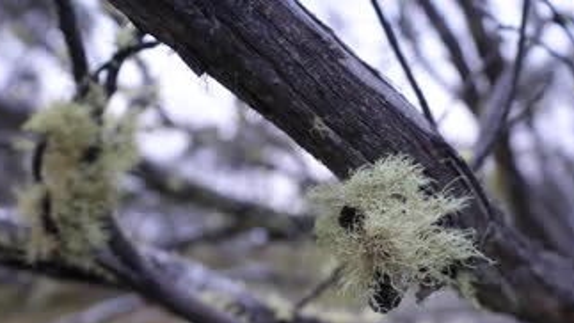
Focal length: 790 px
### Looking at this photo, what's the depth of pixel (274, 2) (cm)?
Pixel (274, 2) sits about 35.4 cm away.

### What's the distance from my viewpoint to the moss clump on branch located at (75, 181) (cm)?
I'd say 46.8 cm.

### In terms of depth, which comes first from the camera: pixel (100, 153) or pixel (407, 213)?
It looks like pixel (407, 213) is nearer.

### From pixel (274, 2), how far is the moss clump on branch located at (75, 181) (cm)?
They're about 18.2 cm apart.

### How far is pixel (390, 217) from where the picture was taken (cm)?
35.7 cm or so.

### what's the real distance pixel (390, 217) to pixel (407, 213)
In cm, please.
Somewhere around 0.9 cm.

